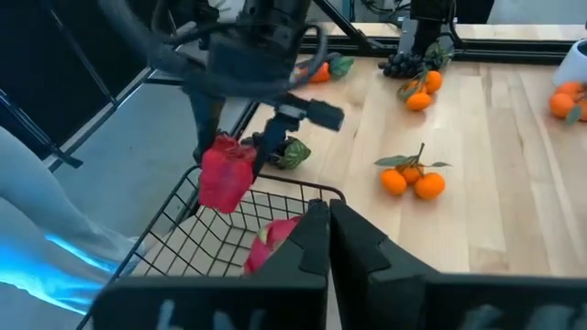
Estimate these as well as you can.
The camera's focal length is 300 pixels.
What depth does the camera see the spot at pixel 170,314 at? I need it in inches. 1.3 inches.
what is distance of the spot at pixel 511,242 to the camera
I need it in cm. 40.9 centimeters.
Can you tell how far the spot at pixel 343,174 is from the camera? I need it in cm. 52.8 centimeters.
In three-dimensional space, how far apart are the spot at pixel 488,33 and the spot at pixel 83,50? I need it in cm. 242.8 centimeters.
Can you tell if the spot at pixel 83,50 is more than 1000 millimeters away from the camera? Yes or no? Yes.
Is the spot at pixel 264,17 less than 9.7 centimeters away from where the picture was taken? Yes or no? No.
